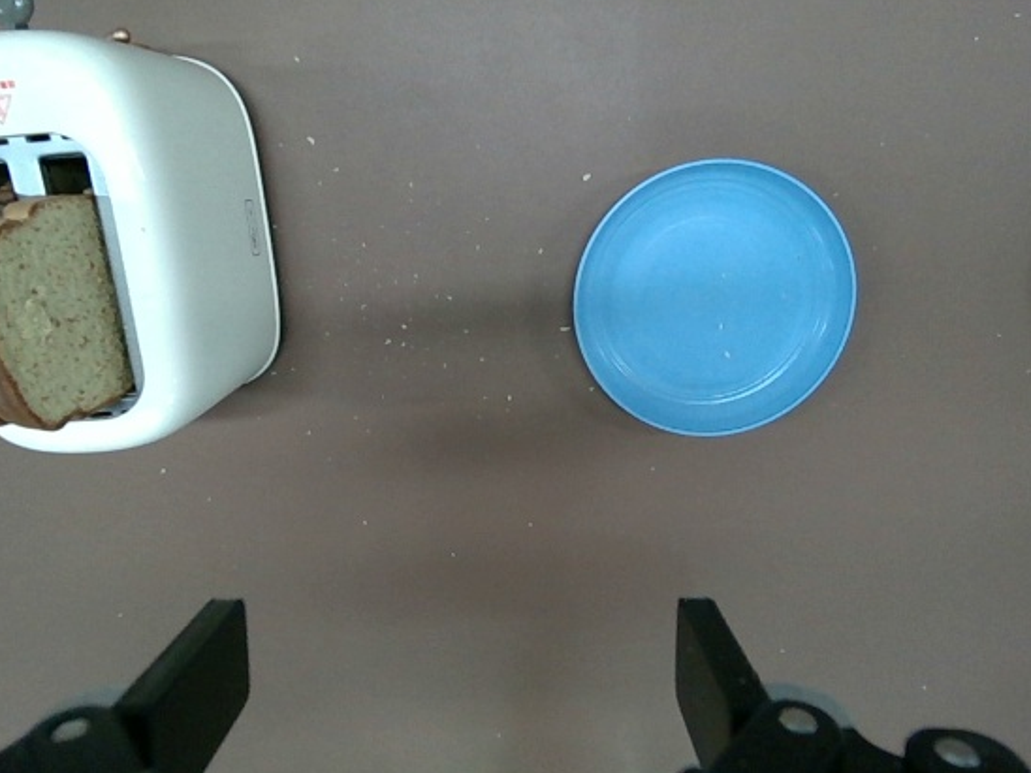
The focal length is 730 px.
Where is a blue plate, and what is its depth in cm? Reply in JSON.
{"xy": [715, 283], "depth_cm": 52.9}
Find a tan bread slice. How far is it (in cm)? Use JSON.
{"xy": [34, 288], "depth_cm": 33.5}
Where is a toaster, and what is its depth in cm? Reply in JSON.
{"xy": [38, 113], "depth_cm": 35.7}
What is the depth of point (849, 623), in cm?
60.1
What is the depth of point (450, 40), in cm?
49.7
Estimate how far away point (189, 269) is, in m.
0.398
